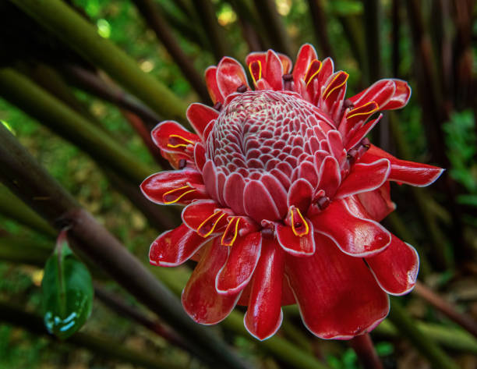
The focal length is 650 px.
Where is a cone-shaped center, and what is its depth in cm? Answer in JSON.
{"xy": [264, 151], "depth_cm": 32.3}
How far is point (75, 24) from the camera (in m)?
0.385
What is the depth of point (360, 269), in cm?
32.4
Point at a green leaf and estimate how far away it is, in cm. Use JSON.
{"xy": [65, 291], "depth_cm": 35.2}
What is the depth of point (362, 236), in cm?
30.3
